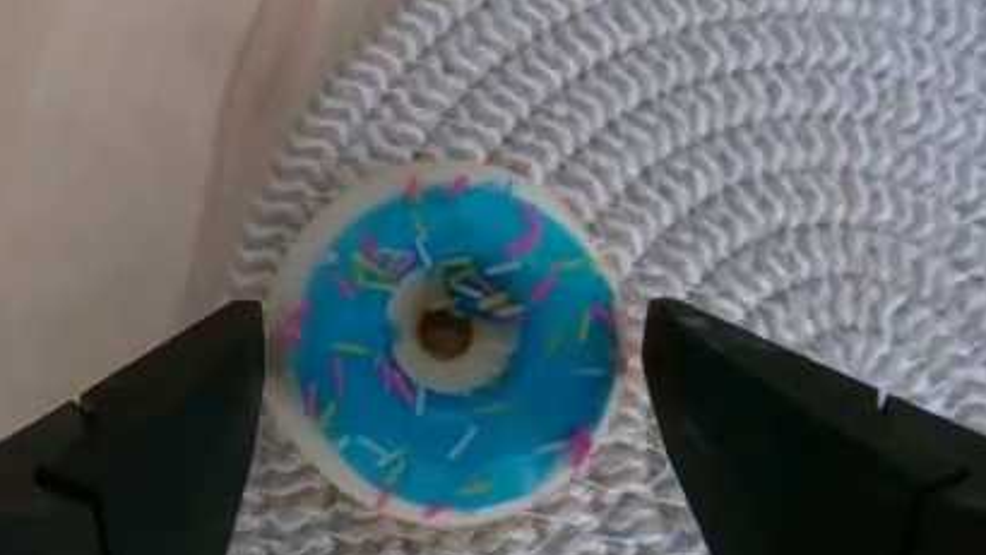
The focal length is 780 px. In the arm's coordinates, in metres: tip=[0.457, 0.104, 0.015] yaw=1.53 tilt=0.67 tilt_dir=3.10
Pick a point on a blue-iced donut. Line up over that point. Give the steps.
Blue-iced donut: pixel (438, 306)
Going straight down, the gripper lands at: (467, 330)
Offset right in the image ≈ -0.005 m
Offset up in the image ≈ 0.002 m
Image right, in the arm's axes = (cos(yaw), sin(yaw)) = (cos(1.53), sin(1.53)) = (0.041, 0.999)
Image up, in the arm's axes = (-sin(yaw), cos(yaw)) = (-0.999, 0.041)
Move = offset right × image right + offset up × image up = -0.005 × (0.041, 0.999) + 0.002 × (-0.999, 0.041) = (-0.002, -0.005) m
Goal = tip + move = (0.457, 0.104) + (-0.002, -0.005) = (0.455, 0.099) m
Length of the move = √((-0.002)² + (-0.005)²) = 0.005 m
Lined up already (within 0.02 m)? 0.005 < 0.02, so yes
